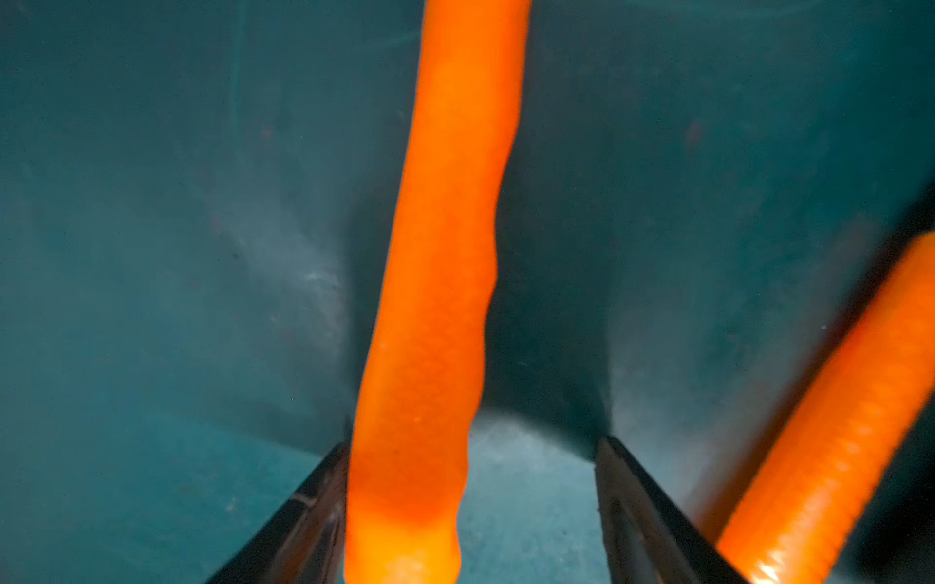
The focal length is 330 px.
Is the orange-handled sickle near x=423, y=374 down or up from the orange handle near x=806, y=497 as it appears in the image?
up

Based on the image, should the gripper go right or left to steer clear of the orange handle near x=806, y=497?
left

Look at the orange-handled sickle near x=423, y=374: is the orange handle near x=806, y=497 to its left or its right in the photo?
right

